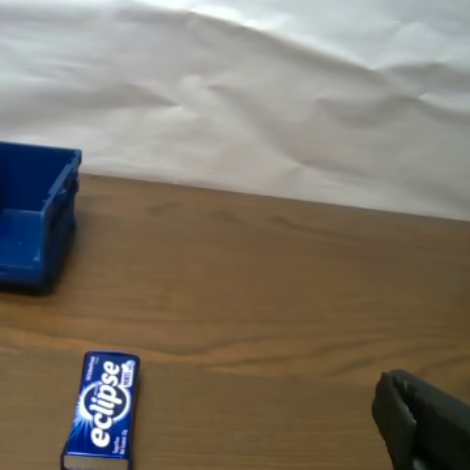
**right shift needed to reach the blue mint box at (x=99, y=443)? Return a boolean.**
false

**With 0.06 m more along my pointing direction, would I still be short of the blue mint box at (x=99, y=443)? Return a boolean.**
true

